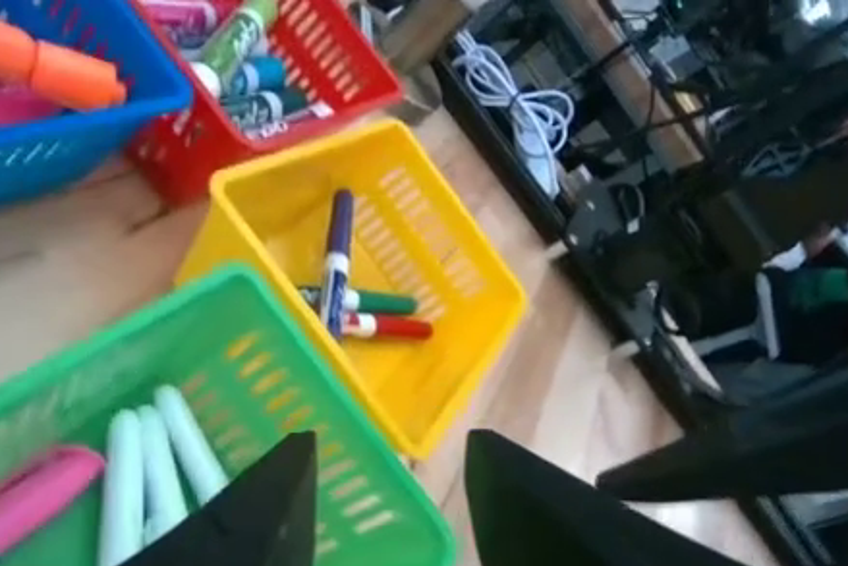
Camera distance of the yellow tray seen at (424, 254) (inches)? Digits only.
Answer: 12.7
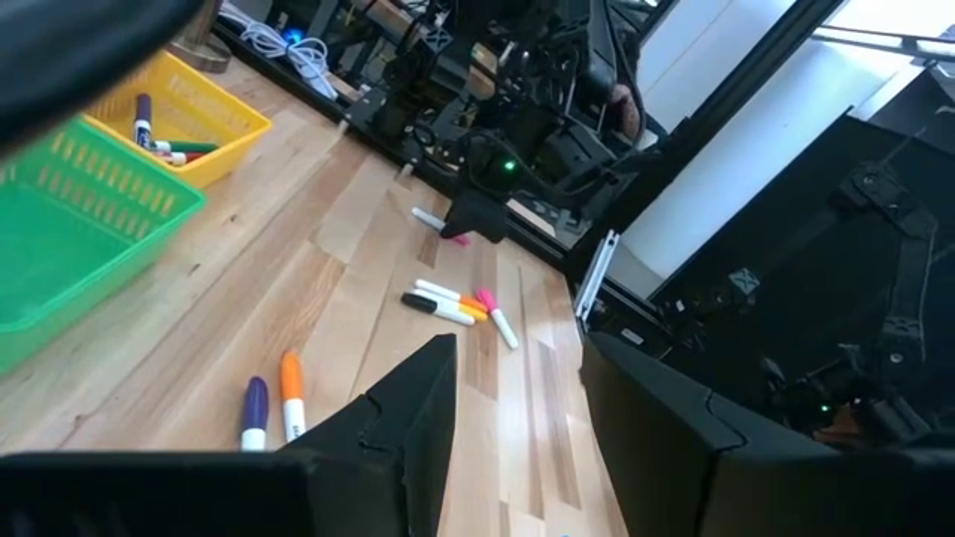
Camera distance of the green tray seen at (97, 208) (inches)? Digits only.
Answer: 12.3
